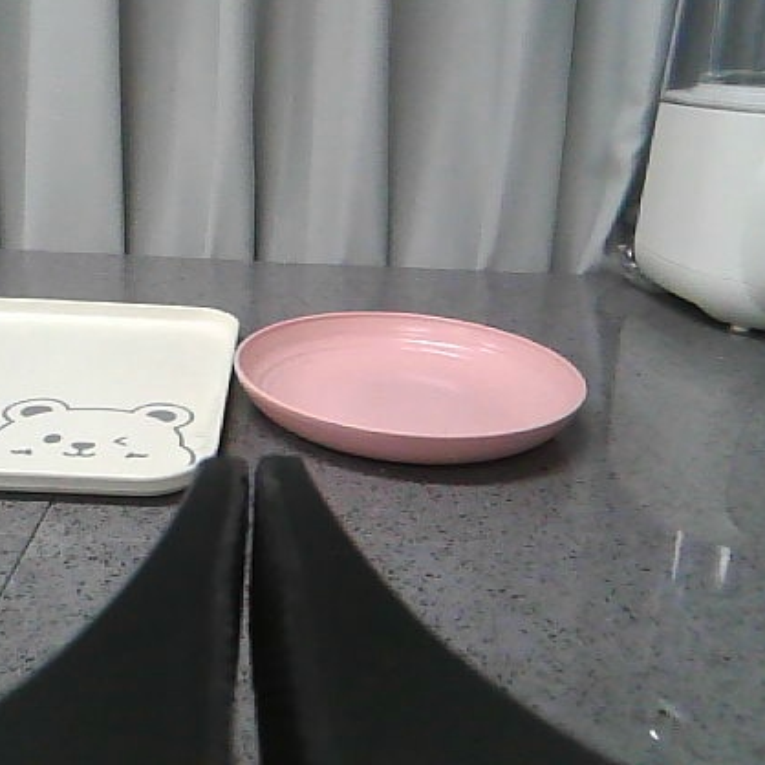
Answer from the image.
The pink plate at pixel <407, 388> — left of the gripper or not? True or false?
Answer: false
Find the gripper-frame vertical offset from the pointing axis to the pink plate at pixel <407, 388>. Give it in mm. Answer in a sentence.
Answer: The gripper's vertical error to the pink plate at pixel <407, 388>, expressed in its own frame, is 178 mm down.
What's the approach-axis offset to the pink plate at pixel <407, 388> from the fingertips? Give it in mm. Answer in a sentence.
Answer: The approach-axis offset between the TCP and the pink plate at pixel <407, 388> is 392 mm.
